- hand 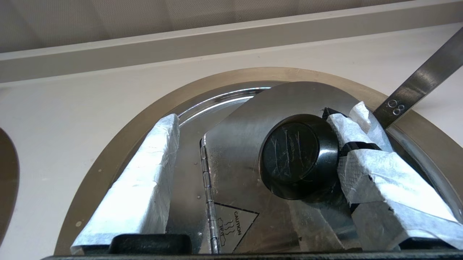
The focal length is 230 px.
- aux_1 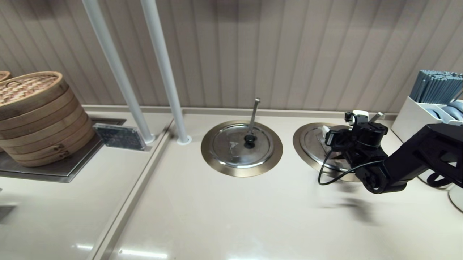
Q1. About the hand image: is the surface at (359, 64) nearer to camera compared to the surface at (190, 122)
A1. No.

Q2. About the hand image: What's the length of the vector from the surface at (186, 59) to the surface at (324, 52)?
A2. Roughly 16 centimeters.

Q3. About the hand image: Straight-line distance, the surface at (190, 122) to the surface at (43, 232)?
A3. About 13 centimeters.

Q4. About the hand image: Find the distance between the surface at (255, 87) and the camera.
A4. The surface at (255, 87) sits about 22 centimeters away.

